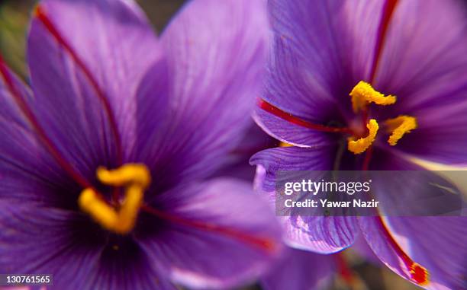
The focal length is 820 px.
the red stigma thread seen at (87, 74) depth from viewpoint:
0.110 metres
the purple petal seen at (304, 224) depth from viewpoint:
0.119 metres
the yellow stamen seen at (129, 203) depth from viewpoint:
0.109 metres
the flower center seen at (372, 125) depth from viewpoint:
0.121 metres
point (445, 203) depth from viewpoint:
0.131 metres
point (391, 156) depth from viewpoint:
0.134 metres
